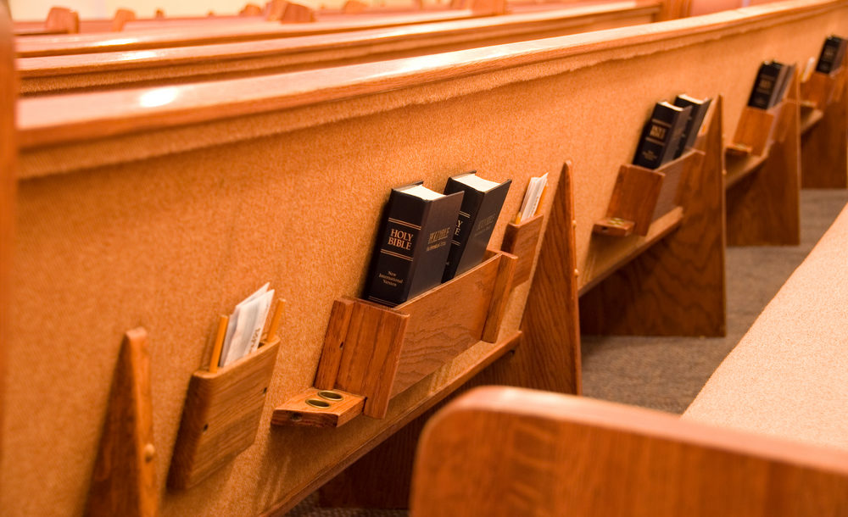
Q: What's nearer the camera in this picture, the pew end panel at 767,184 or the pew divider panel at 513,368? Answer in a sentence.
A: Between the pew end panel at 767,184 and the pew divider panel at 513,368, the one that comes first in depth is the pew divider panel.
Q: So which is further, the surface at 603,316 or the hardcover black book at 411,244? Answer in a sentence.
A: In terms of distance to the camera, between the surface at 603,316 and the hardcover black book at 411,244 the larger belongs to the surface at 603,316.
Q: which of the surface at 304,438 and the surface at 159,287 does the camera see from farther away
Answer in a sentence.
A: Of the surface at 304,438 and the surface at 159,287, the camera is farther from the surface at 304,438.
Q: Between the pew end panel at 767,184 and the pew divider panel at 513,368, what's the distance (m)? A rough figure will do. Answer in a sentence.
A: The pew divider panel at 513,368 lies at a distance from the pew end panel at 767,184 of about 2.1 metres.
